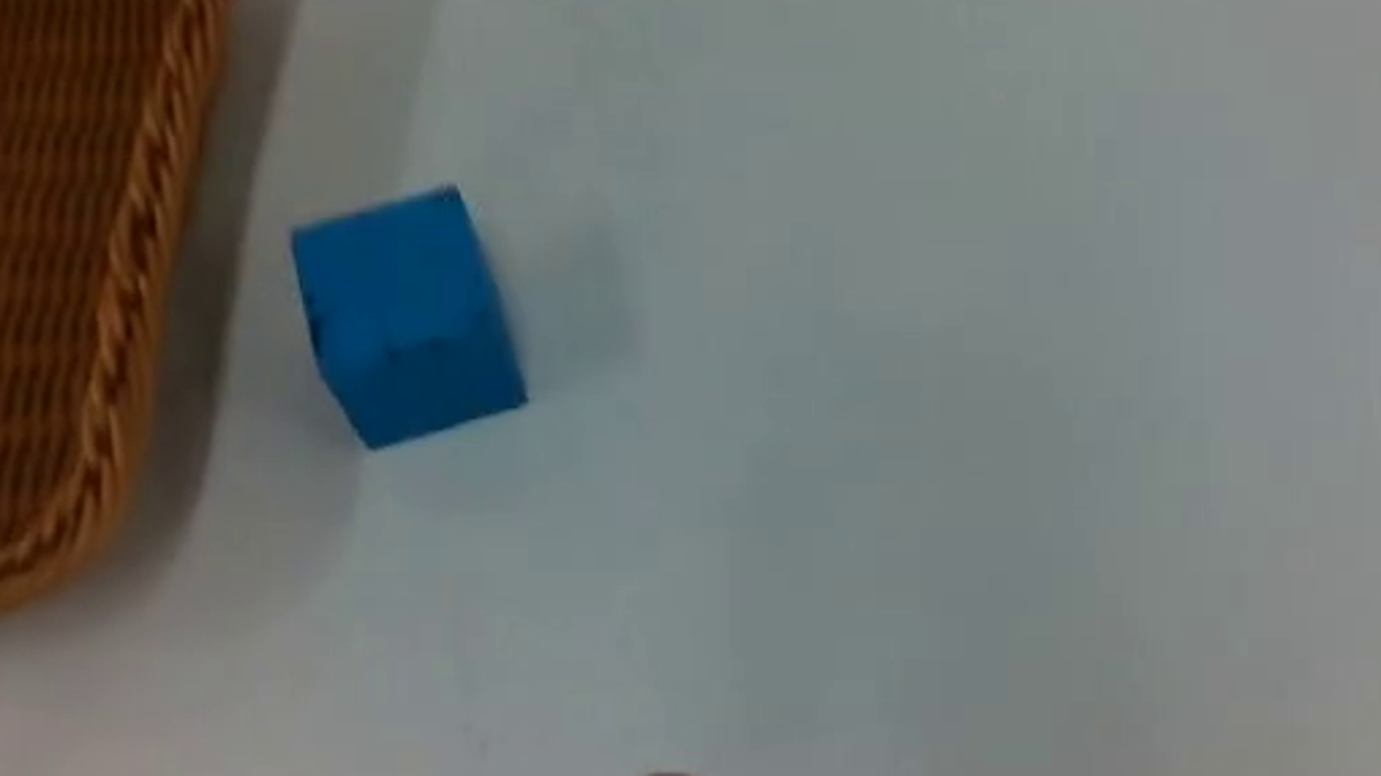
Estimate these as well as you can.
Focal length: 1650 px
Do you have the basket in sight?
yes
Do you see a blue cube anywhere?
yes
